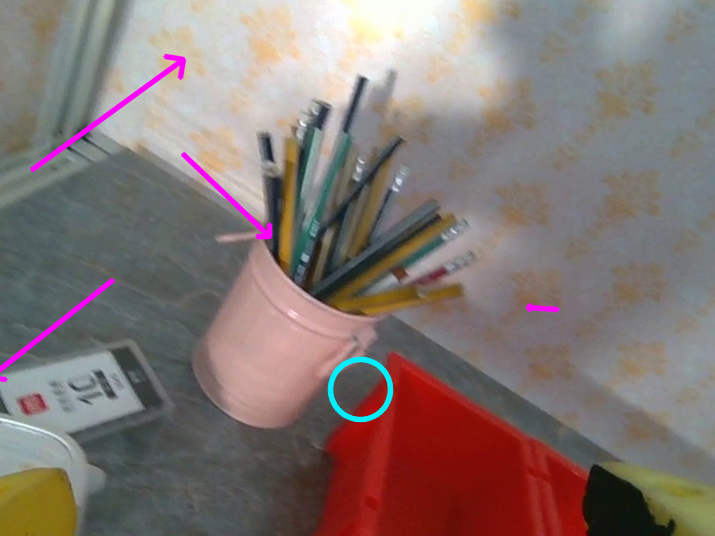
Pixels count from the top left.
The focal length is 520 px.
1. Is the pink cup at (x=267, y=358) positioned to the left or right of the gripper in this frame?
left
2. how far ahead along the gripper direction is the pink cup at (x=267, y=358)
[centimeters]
19.8
